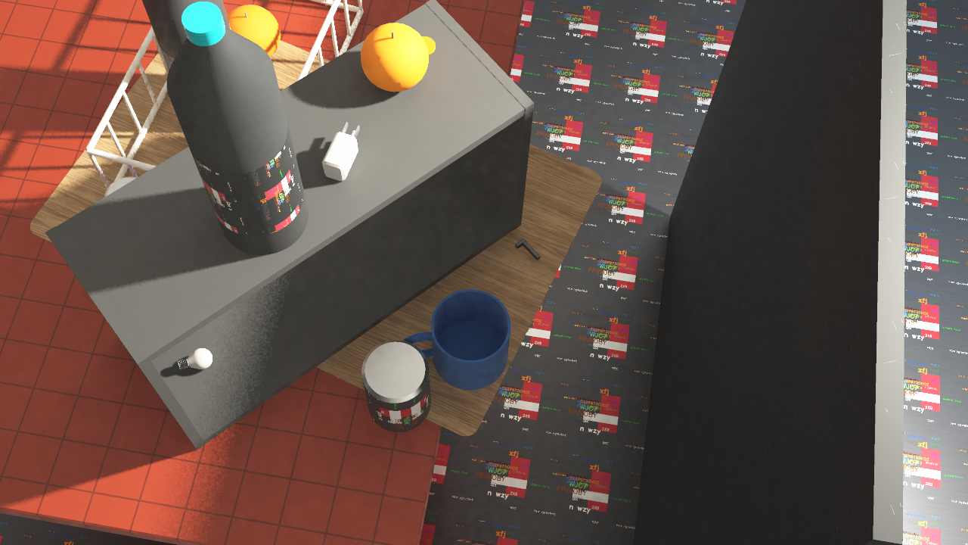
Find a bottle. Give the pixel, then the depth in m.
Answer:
(237, 133), 0.924 m

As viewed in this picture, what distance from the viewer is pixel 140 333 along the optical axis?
3.534ft

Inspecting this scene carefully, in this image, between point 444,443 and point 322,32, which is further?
point 444,443

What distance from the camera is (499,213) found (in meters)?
1.439

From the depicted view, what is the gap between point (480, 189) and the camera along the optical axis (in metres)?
1.454

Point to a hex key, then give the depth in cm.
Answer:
[528, 247], 142.5 cm

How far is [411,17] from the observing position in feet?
4.094

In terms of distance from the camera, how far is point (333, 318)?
1.371m

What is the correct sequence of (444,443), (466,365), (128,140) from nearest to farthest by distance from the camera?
1. (466,365)
2. (128,140)
3. (444,443)

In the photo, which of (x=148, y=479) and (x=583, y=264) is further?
(x=583, y=264)

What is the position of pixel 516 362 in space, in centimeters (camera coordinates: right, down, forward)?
(6.7, 18.3, 232.1)

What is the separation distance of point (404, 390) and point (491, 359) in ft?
0.365

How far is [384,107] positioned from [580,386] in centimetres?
121.5

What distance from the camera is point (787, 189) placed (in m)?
1.245

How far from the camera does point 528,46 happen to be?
105.09 inches

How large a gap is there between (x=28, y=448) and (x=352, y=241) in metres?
0.448

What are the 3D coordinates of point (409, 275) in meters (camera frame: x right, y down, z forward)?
(-0.092, 0.003, 1.399)

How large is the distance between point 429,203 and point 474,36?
27.9 centimetres

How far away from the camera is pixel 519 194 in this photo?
1365 millimetres
